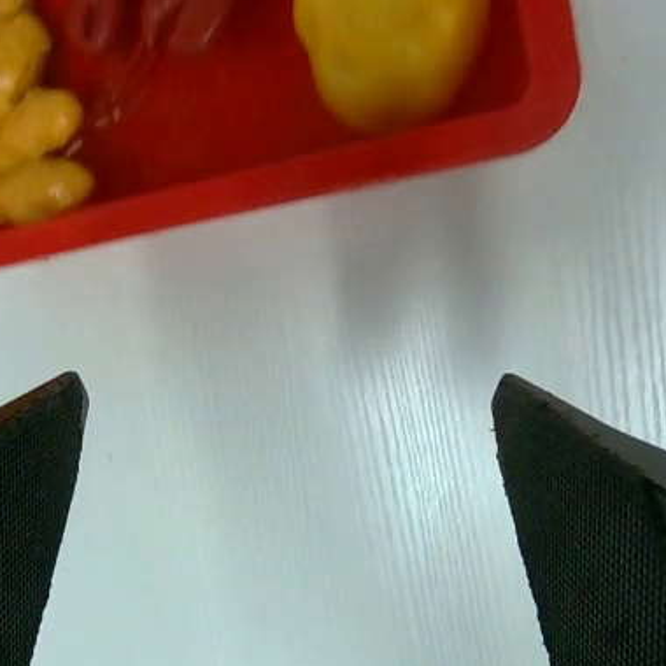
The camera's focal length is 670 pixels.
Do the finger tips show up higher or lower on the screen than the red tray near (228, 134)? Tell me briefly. The finger tips are lower in the picture.
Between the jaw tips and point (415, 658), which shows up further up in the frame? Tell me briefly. In the frame, the jaw tips appear further up.
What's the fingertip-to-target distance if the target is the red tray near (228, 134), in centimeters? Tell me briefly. The red tray near (228, 134) sits 18.9cm from the gripper's fingertips.
